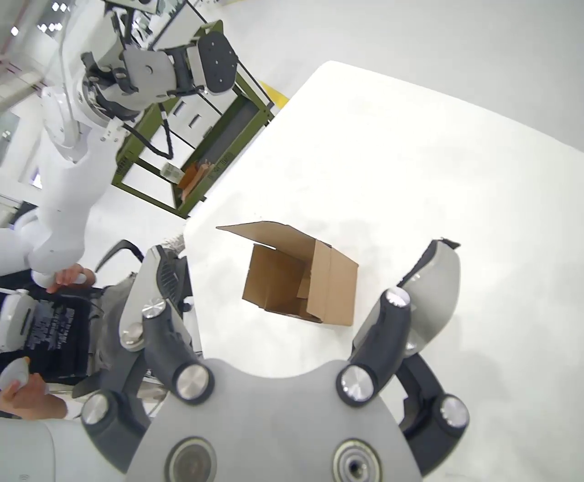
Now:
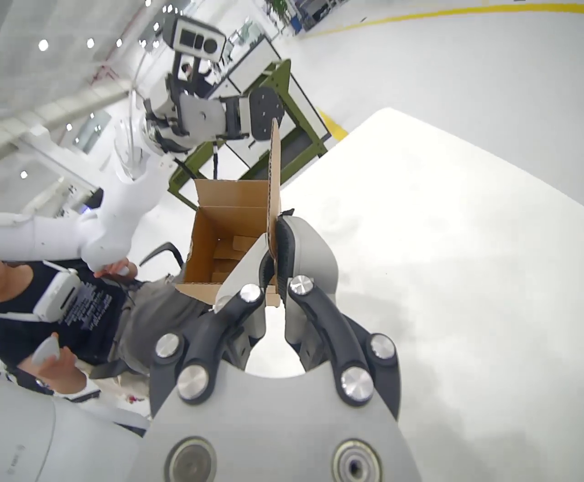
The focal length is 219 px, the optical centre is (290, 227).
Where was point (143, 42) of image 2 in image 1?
[43, 26]
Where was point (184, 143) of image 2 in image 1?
[131, 105]
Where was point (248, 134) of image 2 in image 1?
[203, 87]
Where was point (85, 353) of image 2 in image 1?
[60, 374]
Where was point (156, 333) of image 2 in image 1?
hidden
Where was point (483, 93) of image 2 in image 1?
[411, 48]
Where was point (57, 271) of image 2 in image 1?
[6, 294]
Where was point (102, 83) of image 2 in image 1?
[3, 81]
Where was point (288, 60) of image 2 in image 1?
[219, 21]
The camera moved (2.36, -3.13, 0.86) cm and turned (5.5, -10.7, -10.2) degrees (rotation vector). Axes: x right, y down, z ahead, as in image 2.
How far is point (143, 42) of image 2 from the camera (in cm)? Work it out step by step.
Same point in image 1: (43, 26)
Lens distortion: too large to triangulate
Depth: about 377.2 cm
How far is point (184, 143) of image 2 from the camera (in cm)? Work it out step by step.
Same point in image 1: (131, 105)
Lens distortion: too large to triangulate
Depth: about 26.1 cm
